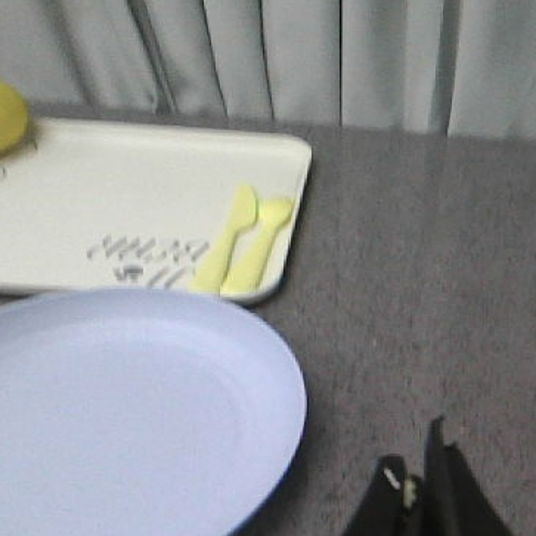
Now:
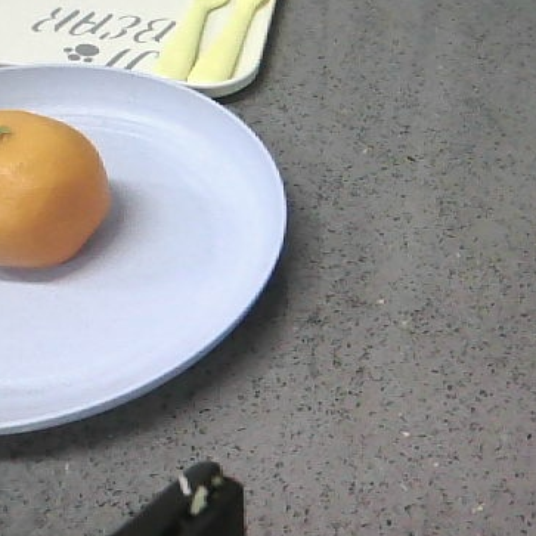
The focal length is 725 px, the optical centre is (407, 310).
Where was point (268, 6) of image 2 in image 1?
[288, 227]
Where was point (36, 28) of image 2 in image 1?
[90, 255]
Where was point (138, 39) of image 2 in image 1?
[177, 258]
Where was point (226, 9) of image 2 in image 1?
[253, 231]
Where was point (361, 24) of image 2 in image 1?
[368, 236]
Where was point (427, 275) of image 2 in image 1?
hidden
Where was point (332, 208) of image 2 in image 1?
[347, 394]
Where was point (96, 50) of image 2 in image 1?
[141, 270]
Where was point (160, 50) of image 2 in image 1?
[196, 268]
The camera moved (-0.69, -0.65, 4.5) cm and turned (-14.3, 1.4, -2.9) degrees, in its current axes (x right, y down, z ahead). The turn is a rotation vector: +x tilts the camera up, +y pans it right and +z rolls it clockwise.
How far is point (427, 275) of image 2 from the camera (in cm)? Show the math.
Match in image 1: hidden, so can't triangulate
Estimated depth ≈ 37.3 cm
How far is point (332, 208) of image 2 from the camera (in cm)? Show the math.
Match in image 1: (347, 394)
Lens distortion: small
Corrected for the turn = (347, 394) rotated by (14.3, -1.4, 2.9) degrees = (329, 209)
Parallax in x = 329 - 332 = -3 px, too small to triangulate
Estimated depth ≈ 39.6 cm
